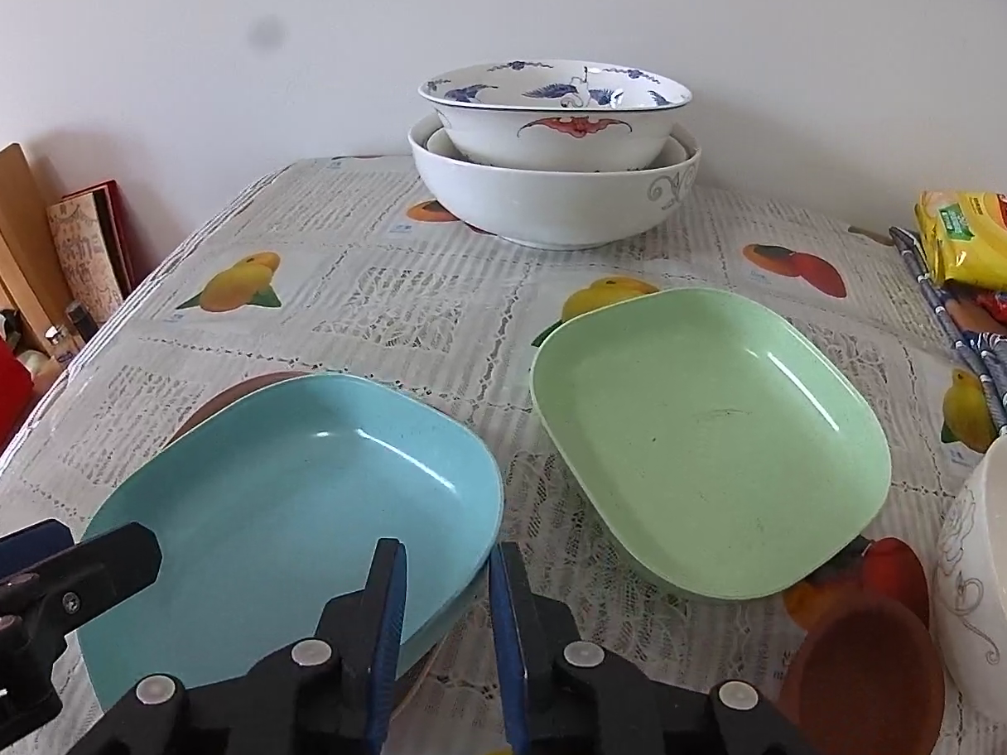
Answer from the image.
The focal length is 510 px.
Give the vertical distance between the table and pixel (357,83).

78 mm

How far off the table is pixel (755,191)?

0 mm

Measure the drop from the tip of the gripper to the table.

48 mm

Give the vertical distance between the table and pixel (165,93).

115 mm

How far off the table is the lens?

171 mm

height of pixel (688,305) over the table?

24 mm

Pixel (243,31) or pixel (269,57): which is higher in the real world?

pixel (243,31)

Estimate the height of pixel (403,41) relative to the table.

115 mm

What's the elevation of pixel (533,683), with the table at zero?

91 mm

